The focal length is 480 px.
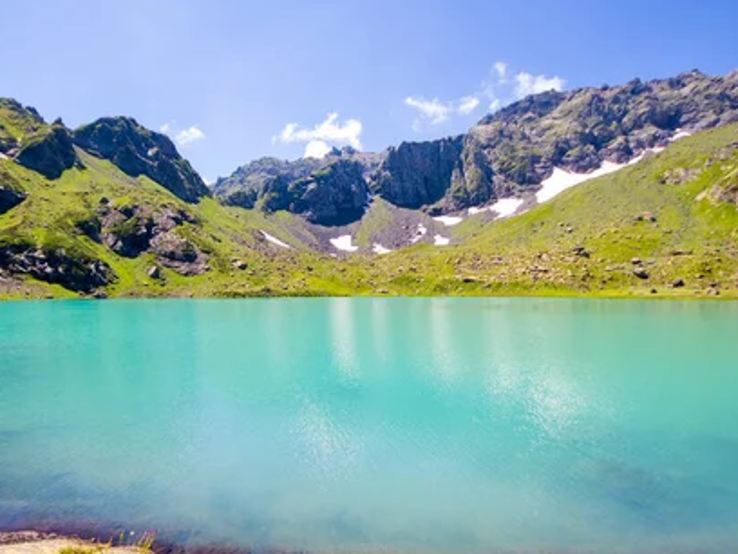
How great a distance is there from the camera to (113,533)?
1929cm

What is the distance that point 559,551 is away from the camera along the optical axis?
1891 centimetres

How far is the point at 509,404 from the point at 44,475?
32948 mm

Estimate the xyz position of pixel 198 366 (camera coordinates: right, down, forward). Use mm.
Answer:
(-20215, 10773, 55012)

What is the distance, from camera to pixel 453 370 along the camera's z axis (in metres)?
53.8

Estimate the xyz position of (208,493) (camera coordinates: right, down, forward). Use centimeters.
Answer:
(-808, 1093, 2321)

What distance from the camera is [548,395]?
43092 millimetres

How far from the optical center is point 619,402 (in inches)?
1608

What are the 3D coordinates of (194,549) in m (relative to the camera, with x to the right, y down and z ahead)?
(-6.97, 10.89, 18.26)

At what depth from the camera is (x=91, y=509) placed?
21.3 m

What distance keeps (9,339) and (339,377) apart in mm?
61980

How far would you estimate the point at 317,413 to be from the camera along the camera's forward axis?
36924 millimetres

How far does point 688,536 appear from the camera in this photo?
20.2m

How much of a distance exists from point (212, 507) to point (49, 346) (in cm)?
6203

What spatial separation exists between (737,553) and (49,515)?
94.8 feet

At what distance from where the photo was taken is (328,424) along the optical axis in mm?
34351

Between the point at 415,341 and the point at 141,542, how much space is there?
199ft
